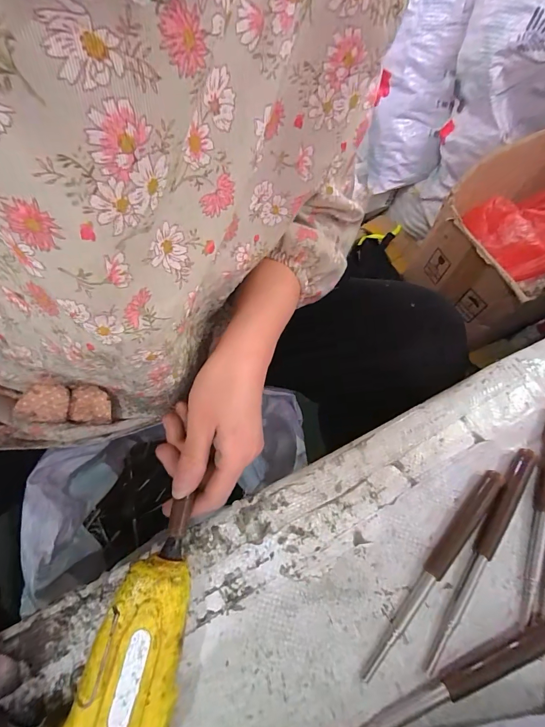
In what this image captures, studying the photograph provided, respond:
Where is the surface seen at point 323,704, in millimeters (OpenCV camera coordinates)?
(32, 213, 220)

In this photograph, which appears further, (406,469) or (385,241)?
(385,241)

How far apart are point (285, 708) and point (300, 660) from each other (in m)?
0.025

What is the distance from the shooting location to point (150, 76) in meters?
0.106

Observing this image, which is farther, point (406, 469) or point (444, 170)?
point (444, 170)

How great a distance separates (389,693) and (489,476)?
16.7 centimetres

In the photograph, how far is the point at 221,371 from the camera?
0.791 feet

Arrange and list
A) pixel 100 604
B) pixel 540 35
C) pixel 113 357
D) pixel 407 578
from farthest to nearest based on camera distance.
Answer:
pixel 540 35
pixel 407 578
pixel 100 604
pixel 113 357

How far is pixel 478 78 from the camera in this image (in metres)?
0.601

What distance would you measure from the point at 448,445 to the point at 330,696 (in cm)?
19.6

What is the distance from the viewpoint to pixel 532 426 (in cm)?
31.5

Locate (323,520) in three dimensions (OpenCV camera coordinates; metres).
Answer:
(0.038, 0.117, 0.262)

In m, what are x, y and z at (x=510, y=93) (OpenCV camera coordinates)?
(0.421, -0.479, 0.626)

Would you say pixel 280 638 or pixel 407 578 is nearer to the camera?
pixel 280 638

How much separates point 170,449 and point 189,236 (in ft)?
0.510

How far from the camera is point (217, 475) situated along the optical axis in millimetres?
234

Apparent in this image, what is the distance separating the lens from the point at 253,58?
0.477 ft

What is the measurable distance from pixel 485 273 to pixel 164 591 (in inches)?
23.66

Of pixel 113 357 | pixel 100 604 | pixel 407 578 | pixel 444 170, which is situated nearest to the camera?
pixel 113 357

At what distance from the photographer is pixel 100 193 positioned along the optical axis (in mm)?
120

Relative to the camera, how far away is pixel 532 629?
0.250 m

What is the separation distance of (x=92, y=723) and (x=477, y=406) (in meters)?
0.343

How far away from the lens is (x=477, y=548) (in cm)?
26.7
